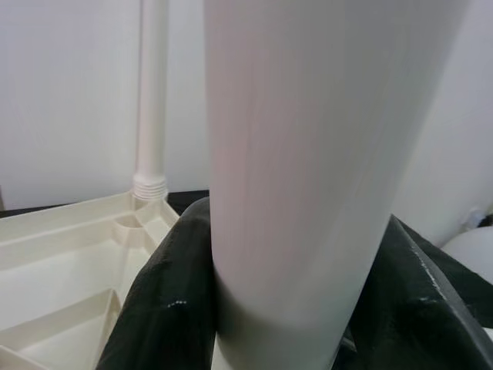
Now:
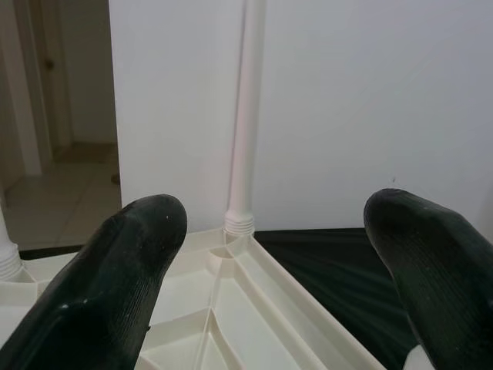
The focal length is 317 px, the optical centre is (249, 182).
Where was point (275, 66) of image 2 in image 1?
[189, 4]
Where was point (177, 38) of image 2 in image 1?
out of view
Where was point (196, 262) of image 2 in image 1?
[99, 232]
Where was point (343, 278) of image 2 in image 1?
hidden
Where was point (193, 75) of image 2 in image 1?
[83, 4]
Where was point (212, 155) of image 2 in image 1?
[115, 108]
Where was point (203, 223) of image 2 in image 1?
[109, 186]
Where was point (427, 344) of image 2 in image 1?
on the gripper
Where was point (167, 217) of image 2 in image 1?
on the gripper
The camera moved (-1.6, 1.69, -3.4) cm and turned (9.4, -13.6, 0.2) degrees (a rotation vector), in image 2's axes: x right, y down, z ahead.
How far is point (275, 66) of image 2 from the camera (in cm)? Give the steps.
Match in image 1: (189, 4)
Lens distortion: small
Without the rotation = (189, 4) rotated by (-9.4, 13.6, -0.2) degrees = (266, 69)
Shift in x = 266 - 275 = -9 px, too small to triangulate
Depth ≈ 48.2 cm
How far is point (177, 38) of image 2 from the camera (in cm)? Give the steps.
Match in image 1: out of view, so can't triangulate
Depth ≈ 43.1 cm
